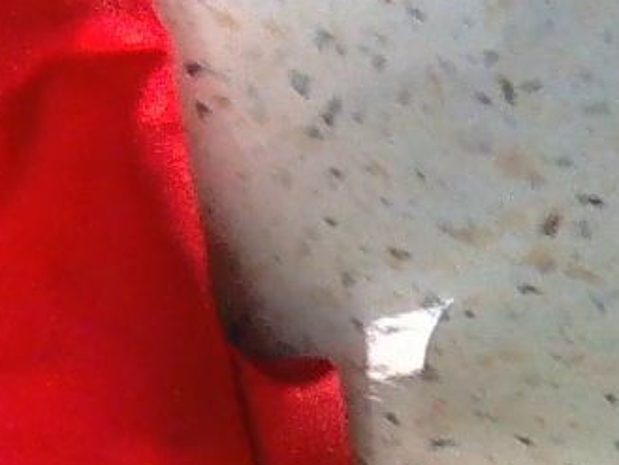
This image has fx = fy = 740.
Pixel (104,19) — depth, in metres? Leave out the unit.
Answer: 0.089
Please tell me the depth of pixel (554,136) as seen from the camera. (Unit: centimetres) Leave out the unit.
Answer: 8.6
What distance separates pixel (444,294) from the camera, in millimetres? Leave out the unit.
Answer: 97
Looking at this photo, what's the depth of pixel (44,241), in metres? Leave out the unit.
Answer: 0.104
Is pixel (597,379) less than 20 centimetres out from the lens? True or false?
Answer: True.
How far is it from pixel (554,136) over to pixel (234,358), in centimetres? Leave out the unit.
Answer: 4.9
